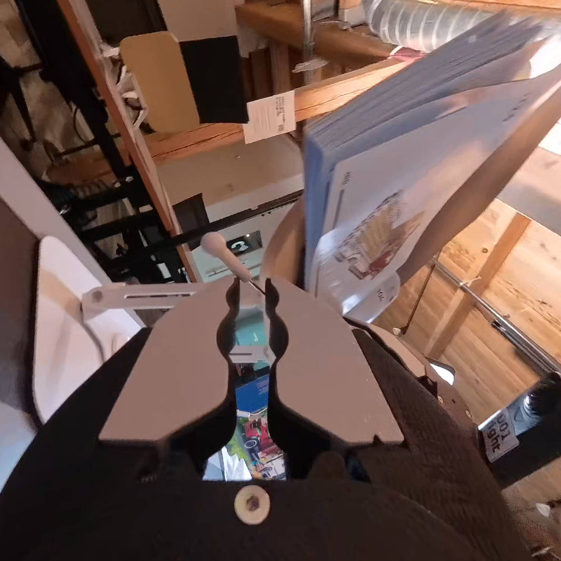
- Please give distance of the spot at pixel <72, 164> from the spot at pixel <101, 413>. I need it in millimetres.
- 2501 millimetres
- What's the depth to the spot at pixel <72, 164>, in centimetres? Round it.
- 197 centimetres
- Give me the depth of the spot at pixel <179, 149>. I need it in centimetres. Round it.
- 230 centimetres
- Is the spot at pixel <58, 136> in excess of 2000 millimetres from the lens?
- yep
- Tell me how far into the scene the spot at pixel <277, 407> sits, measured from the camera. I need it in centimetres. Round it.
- 7 centimetres
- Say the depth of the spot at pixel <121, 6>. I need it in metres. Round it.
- 1.56 metres
